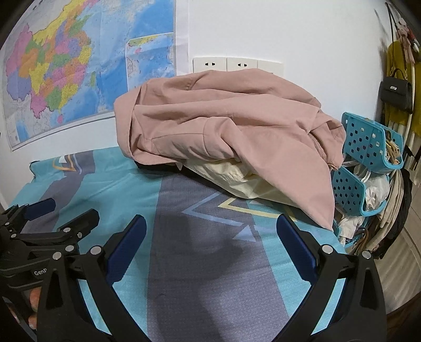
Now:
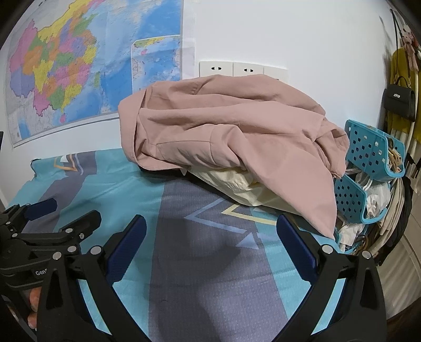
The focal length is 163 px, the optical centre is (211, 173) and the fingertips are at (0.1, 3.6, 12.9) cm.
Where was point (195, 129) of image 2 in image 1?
[189, 122]
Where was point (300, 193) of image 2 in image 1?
[296, 183]
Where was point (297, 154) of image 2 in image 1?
[292, 145]
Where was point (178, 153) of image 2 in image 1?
[173, 146]
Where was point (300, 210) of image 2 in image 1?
[297, 201]
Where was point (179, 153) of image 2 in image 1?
[174, 147]
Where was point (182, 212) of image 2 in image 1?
[179, 206]
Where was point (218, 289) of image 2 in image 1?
[216, 282]
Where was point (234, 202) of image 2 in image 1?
[230, 195]
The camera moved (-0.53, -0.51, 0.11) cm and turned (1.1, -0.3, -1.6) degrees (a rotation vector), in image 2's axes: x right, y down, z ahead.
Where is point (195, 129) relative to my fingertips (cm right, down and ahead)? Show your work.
In image 1: (189, 122)
Lens distortion: small
Corrected for the turn = (189, 122) rotated by (-1.1, 0.3, 1.6) degrees = (191, 125)
Shift in x = 191 - 195 = -4 px, too small to triangulate
Depth ≈ 23.8 cm
Right of the camera ≈ -2.3 cm
Down from the camera ≈ -6.7 cm
From the fingertips = (right, down, depth) - fingertips = (-2.3, -6.7, 23.8) - (0.1, 3.6, 12.9) = (-2.4, -10.3, 10.9) cm
Between the fingers? no
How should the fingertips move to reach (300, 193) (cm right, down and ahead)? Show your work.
In image 1: (296, 183)
Lens distortion: too large to triangulate
Depth ≈ 20.0 cm
Right of the camera ≈ 12.4 cm
Down from the camera ≈ 2.7 cm
From the fingertips = (right, down, depth) - fingertips = (12.4, 2.7, 20.0) - (0.1, 3.6, 12.9) = (12.3, -0.9, 7.1) cm
Between the fingers? no
